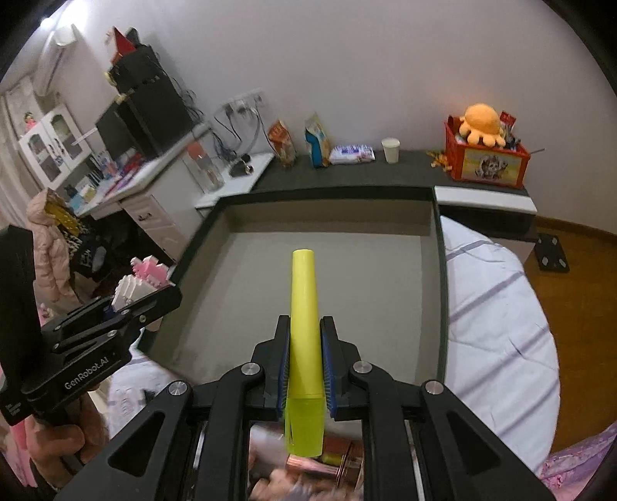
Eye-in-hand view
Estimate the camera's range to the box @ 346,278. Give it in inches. The box @ 346,278 sits about 9.6 in away.
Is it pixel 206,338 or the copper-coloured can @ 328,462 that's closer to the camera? Pretty sure it's the copper-coloured can @ 328,462.
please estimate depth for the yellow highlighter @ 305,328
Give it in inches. Roughly 4.2 in from the viewpoint.
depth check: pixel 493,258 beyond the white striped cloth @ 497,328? Yes
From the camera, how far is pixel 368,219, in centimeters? 26.8 cm or so.
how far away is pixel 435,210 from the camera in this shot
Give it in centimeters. Approximately 20.2 cm.
